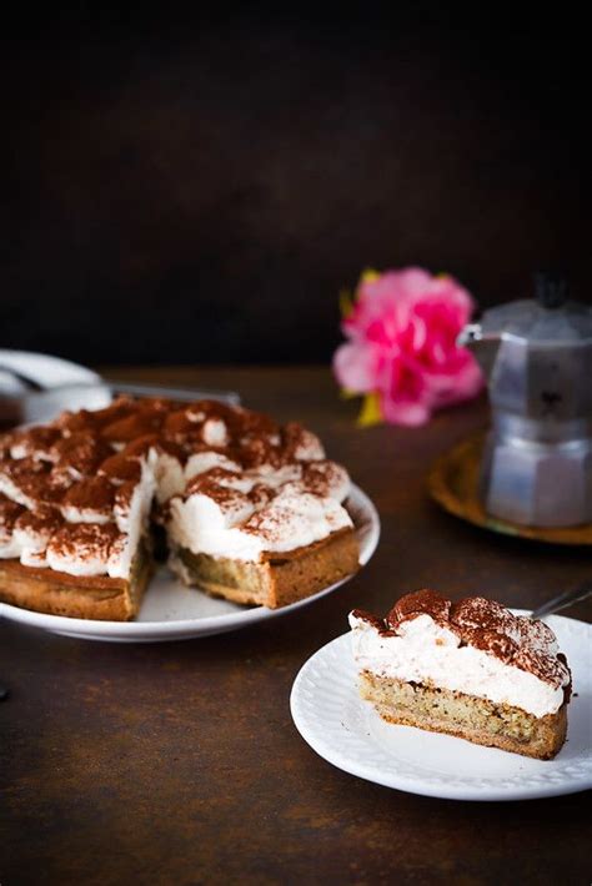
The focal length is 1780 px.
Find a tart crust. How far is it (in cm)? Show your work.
Position in the image: (466, 715)
Edge pixels: (361, 690), (563, 740)
Apparent size = sqrt((563 - 361)^2 + (740 - 690)^2) = 208 px
True size: about 9.6 cm
Depth = focal length * true size / apparent size = 1780 * 9.6 / 208 = 82.2 cm
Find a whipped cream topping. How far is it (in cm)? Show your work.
Position in the image: (465, 659)
Edge pixels: (352, 637), (570, 681)
Apparent size = sqrt((570 - 352)^2 + (681 - 637)^2) = 222 px
True size: about 10.2 cm
Depth = focal length * true size / apparent size = 1780 * 10.2 / 222 = 81.8 cm
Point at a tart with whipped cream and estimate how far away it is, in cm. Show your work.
Position in the image: (465, 673)
Edge pixels: (352, 633), (565, 708)
Apparent size = sqrt((565 - 352)^2 + (708 - 633)^2) = 226 px
True size: about 10.4 cm
Depth = focal length * true size / apparent size = 1780 * 10.4 / 226 = 81.9 cm
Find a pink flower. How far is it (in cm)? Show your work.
Position in the image: (407, 346)
Edge pixels: (404, 423), (411, 267)
Apparent size = sqrt((411 - 404)^2 + (423 - 267)^2) = 156 px
True size: about 11.4 cm
Depth = focal length * true size / apparent size = 1780 * 11.4 / 156 = 130.1 cm
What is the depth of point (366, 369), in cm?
130.7
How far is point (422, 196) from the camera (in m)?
1.426
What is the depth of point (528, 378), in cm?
102.9
